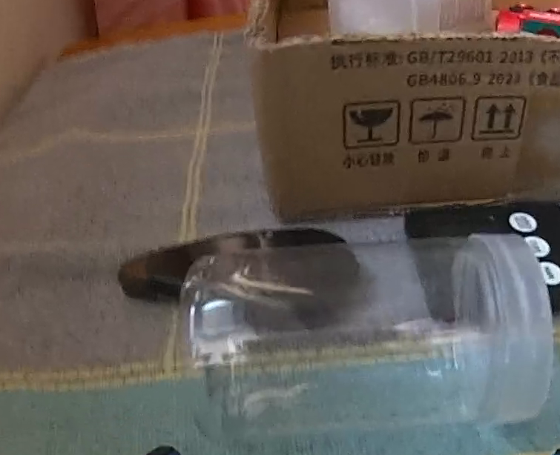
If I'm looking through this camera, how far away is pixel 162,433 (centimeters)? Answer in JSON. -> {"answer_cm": 15.8}
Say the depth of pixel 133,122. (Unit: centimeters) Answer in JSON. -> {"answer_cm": 30.2}
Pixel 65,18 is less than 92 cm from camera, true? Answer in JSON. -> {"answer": true}
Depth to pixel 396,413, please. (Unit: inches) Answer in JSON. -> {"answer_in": 5.3}
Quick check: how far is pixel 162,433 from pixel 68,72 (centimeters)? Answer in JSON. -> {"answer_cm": 31.0}
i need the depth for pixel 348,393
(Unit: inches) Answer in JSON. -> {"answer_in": 5.2}
